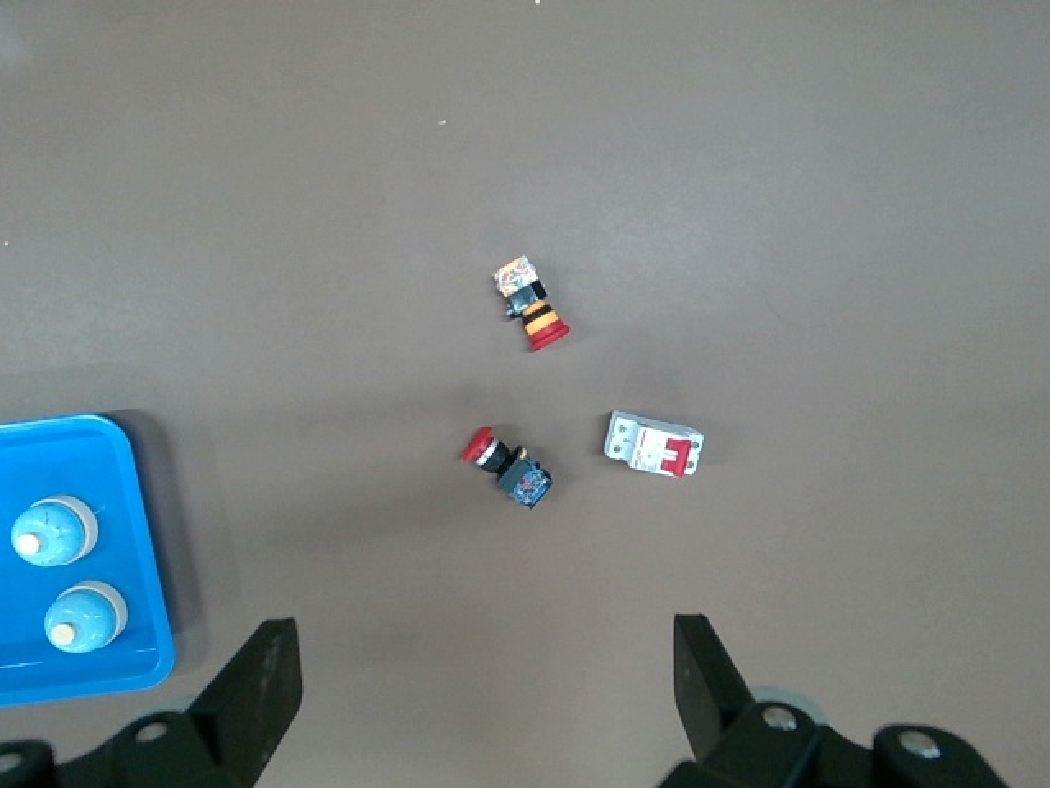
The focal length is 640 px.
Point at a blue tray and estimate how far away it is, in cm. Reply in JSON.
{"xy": [71, 455], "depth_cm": 58.7}
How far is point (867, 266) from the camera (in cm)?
55.9
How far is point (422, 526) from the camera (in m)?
0.597
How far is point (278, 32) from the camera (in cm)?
53.8
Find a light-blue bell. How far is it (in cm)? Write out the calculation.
Pixel: (56, 532)
Opposite edges: (43, 499), (65, 564)
Size in the image = sqrt((65 - 43)**2 + (564 - 499)**2) = 69 px
True size ~ 6.3 cm
Depth = focal length * true size / size in the image = 640 * 6.3 / 69 = 58.4 cm
